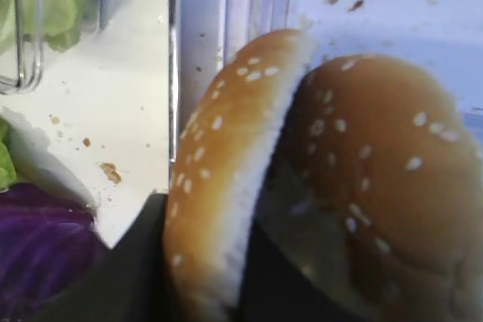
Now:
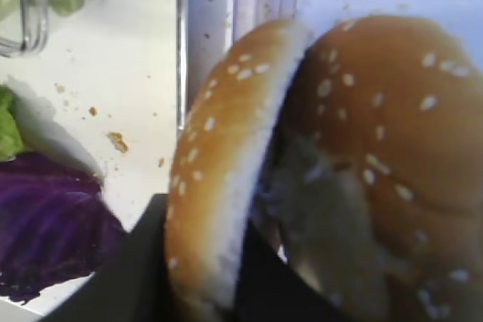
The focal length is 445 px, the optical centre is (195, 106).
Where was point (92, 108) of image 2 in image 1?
[86, 139]
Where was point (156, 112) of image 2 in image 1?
[149, 142]
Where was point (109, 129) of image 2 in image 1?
[102, 160]
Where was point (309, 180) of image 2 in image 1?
[296, 213]
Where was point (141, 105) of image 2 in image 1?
[134, 137]
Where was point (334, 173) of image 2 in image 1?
[319, 213]
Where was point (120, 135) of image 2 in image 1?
[113, 166]
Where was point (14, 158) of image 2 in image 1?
[7, 190]
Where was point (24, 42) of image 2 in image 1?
[19, 79]
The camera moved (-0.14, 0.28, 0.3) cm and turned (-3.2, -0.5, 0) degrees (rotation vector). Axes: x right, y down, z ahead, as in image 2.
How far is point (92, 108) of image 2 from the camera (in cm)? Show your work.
In image 1: (86, 139)
Lens distortion: small
With the camera's turn undone = (86, 139) rotated by (3.2, 0.5, 0) degrees = (90, 114)
Disparity in y = 114 - 108 = 6 px, too small to triangulate
Depth ≈ 20.0 cm
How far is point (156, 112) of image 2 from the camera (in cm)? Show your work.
In image 1: (149, 142)
Lens distortion: small
With the camera's turn undone = (149, 142) rotated by (3.2, 0.5, 0) degrees = (153, 117)
Disparity in y = 117 - 112 = 5 px, too small to triangulate
Depth ≈ 18.9 cm
